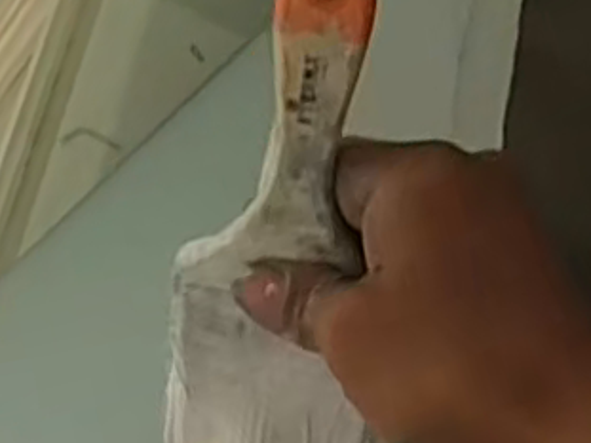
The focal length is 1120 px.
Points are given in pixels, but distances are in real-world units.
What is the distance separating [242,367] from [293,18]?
0.13 m

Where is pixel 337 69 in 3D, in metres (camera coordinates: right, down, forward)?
(0.011, -0.041, 0.312)

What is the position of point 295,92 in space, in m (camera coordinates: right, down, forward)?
(0.000, -0.036, 0.319)

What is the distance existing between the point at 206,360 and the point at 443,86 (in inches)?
8.20

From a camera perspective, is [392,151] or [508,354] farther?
[392,151]

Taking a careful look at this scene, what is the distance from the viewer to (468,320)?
29.0cm

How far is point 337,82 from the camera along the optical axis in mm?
315

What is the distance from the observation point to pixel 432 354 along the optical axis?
11.60 inches

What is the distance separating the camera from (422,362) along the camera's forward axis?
0.30 metres

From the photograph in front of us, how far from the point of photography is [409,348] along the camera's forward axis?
0.975 feet

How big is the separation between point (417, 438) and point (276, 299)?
0.07 meters

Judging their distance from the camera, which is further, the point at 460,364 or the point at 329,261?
the point at 329,261

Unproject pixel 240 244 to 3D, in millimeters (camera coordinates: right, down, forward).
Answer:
(-18, 7, 355)

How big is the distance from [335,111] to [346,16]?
1.16 inches

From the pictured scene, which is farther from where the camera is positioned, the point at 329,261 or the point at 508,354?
the point at 329,261

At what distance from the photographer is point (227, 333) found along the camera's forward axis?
377 mm

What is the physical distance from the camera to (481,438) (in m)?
0.29

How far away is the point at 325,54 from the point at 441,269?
0.07 meters

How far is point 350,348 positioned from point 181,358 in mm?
99

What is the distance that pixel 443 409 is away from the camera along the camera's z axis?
0.964 ft

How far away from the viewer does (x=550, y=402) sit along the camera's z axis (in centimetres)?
28.2
